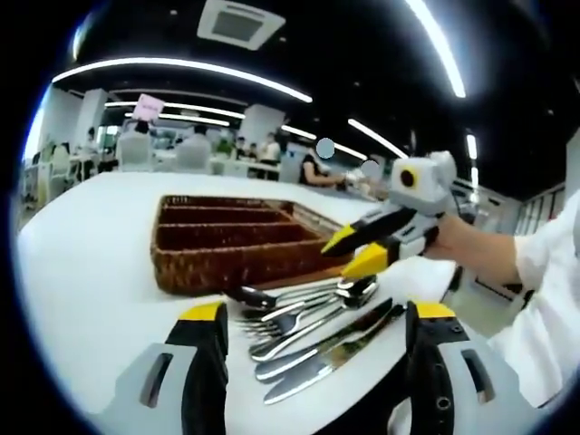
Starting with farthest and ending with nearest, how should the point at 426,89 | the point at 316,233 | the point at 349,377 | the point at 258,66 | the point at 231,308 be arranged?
the point at 258,66, the point at 426,89, the point at 316,233, the point at 231,308, the point at 349,377

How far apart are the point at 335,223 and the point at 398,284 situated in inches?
7.39

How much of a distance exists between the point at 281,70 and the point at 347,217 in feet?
10.82

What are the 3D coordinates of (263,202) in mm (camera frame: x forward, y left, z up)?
(470, 108, 50)

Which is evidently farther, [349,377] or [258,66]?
[258,66]

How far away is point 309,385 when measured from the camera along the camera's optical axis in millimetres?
113

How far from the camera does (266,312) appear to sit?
7.39 inches

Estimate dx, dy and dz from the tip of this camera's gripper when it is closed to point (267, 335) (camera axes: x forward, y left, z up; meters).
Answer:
(0.033, 0.034, -0.057)

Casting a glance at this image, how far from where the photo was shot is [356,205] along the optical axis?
3.637 feet

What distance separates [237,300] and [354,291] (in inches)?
6.13

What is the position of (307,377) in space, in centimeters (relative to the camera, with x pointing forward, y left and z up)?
(12.1, -0.1, -12.9)

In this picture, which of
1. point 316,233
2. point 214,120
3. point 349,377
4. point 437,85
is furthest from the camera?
point 214,120

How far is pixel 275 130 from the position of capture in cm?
385.6

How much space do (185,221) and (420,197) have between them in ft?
1.20

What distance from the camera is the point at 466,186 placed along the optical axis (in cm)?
316.5

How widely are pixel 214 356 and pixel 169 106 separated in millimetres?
5047

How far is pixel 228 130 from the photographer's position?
11.919 feet

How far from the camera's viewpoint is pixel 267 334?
15.8 cm

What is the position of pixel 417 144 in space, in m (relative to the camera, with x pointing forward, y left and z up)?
(1.533, -1.086, 0.762)

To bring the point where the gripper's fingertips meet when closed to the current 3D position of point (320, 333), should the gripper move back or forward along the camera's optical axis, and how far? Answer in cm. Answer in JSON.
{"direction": "forward", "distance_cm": 5.3}

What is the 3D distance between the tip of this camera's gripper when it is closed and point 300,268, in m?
0.15

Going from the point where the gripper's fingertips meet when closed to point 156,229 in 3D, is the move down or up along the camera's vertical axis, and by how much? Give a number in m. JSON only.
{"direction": "up", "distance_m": 0.042}

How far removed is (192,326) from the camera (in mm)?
68

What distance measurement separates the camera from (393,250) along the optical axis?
0.18 meters

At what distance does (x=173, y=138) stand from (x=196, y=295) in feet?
13.63

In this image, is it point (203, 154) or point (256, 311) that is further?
point (203, 154)

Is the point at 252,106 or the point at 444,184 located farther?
the point at 252,106
